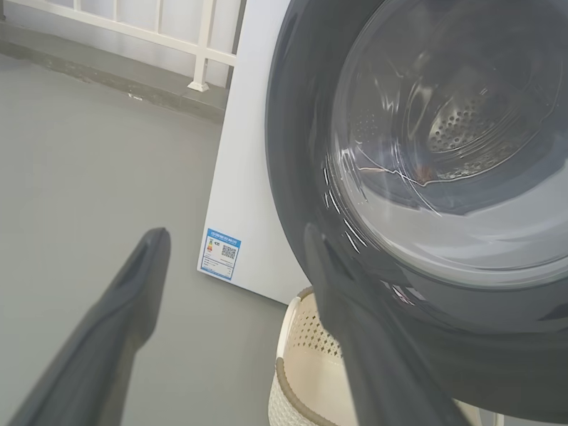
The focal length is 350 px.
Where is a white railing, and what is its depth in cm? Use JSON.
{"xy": [117, 23], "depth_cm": 123.1}
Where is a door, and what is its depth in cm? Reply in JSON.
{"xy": [503, 115], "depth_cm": 43.4}
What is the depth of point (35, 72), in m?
1.320
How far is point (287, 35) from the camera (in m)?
0.406
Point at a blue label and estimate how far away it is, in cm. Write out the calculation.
Pixel: (221, 253)
Opposite edges: (202, 250), (236, 259)
Apparent size = sqrt((236 - 202)^2 + (259 - 250)^2) = 35 px
Actual size: about 6.6 cm
Distance from the camera = focal length * actual size / apparent size = 350 * 6.6 / 35 = 66.0 cm
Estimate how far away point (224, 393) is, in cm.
49.8
